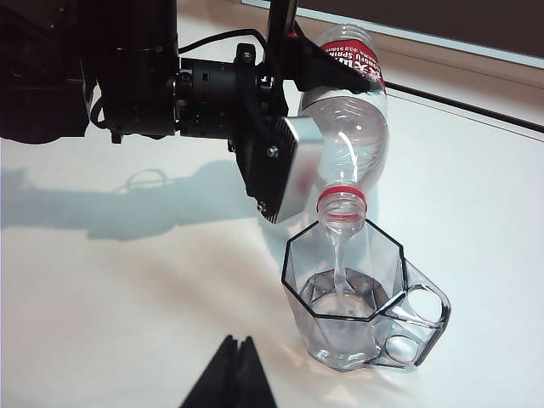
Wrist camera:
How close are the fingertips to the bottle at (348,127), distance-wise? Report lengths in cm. 21.0
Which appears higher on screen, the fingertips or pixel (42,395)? the fingertips
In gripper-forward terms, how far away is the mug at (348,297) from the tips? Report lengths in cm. 18.3
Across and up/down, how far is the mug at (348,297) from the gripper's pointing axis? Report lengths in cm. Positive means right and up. [6.7, -16.5]
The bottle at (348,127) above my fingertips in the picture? yes
